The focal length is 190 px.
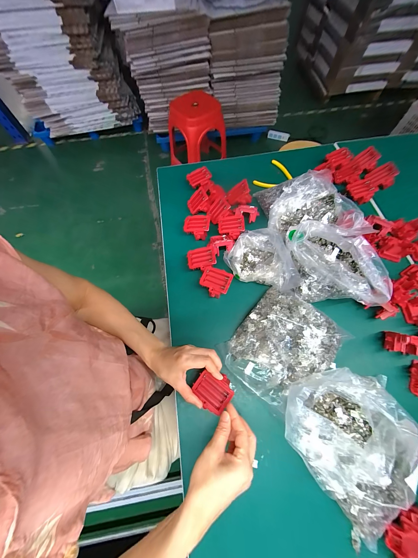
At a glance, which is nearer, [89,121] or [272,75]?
[272,75]

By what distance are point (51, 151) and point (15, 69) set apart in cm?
56.3

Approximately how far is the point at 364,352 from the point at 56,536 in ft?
1.76

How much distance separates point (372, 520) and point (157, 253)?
135.2 cm

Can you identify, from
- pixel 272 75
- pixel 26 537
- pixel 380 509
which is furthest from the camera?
pixel 272 75

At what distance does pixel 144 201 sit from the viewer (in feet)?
5.16

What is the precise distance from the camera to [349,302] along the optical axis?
0.44 metres

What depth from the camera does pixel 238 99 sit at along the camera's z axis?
4.998 ft

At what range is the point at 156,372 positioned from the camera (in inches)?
14.03

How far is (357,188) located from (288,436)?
61.8cm

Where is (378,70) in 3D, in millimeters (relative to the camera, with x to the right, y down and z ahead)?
(1492, -1834, 1710)

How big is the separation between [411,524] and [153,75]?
2.17m

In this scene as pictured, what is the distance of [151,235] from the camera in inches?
56.95

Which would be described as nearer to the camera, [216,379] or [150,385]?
[216,379]

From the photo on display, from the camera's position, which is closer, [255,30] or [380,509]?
[380,509]

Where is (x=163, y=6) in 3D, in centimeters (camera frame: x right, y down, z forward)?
(-25.4, -152.5, 108.9)

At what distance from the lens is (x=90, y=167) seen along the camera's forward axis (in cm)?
174.8

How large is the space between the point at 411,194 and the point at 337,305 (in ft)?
1.74

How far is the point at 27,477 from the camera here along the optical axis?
159mm

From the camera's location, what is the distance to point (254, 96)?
1511mm

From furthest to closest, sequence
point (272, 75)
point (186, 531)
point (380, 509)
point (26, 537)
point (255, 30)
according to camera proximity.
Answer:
point (272, 75)
point (255, 30)
point (380, 509)
point (186, 531)
point (26, 537)

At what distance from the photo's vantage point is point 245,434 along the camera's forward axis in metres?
0.28

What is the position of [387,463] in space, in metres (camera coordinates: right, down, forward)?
(0.273, 0.282, 0.297)
